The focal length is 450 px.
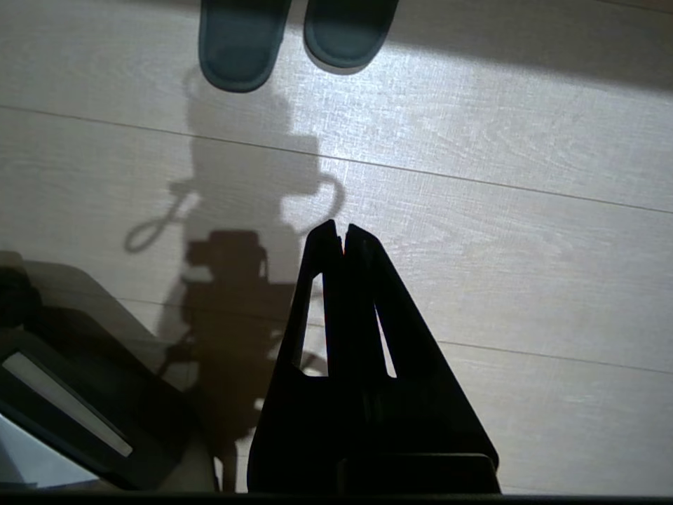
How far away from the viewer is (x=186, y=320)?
0.521 m

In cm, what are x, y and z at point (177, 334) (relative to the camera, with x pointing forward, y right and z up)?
(52.5, -19.0, -9.7)

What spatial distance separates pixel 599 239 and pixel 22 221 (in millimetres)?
650

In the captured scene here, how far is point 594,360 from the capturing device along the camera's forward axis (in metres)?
0.578

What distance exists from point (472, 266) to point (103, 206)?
16.50 inches

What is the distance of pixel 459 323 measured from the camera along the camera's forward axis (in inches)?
21.63

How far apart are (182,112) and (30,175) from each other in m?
0.180

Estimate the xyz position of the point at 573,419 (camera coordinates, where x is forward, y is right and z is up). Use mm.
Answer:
(599, 304, -216)

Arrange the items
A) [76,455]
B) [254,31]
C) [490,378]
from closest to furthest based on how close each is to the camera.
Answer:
1. [76,455]
2. [254,31]
3. [490,378]

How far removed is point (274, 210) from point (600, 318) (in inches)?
16.18

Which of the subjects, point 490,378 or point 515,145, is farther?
point 490,378

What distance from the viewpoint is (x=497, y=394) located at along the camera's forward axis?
22.84 inches

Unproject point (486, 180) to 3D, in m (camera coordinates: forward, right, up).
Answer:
(0.505, 0.162, 0.079)

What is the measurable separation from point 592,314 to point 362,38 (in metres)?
0.417

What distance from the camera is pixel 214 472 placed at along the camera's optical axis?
57.6cm

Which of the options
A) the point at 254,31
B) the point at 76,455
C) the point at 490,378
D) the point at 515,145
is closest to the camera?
the point at 76,455

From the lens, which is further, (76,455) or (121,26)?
(121,26)

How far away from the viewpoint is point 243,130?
1.542 feet

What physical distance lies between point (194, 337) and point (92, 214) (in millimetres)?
180

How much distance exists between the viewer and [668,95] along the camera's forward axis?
495 mm

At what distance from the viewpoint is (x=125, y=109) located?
45.5 cm

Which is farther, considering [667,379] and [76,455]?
[667,379]

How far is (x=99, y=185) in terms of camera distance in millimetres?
472
